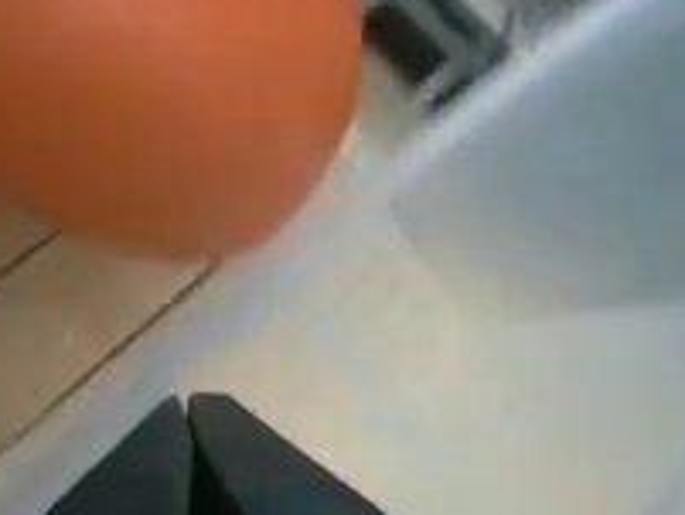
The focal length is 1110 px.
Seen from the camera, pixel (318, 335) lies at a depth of 25.7cm.
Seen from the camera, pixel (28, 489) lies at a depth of 22.0cm.
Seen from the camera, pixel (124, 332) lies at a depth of 24.3cm.
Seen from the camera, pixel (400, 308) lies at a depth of 26.3cm.
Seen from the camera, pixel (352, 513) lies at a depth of 8.1cm.
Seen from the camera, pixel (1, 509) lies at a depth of 21.6cm.
